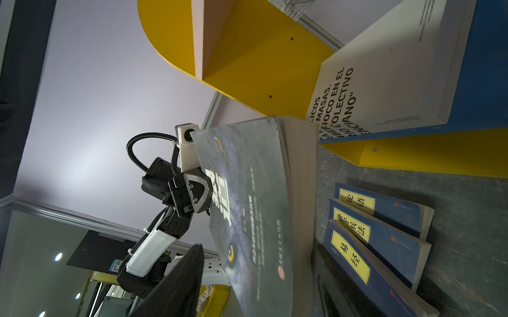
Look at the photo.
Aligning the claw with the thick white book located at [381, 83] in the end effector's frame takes 157 mm to the right and 61 mm up.
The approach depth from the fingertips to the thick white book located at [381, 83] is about 168 mm.
